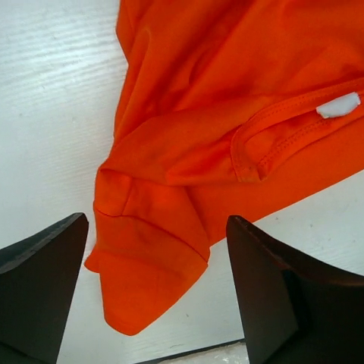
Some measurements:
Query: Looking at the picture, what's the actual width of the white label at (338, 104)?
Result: 13 millimetres
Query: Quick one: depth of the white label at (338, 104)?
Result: 215 millimetres
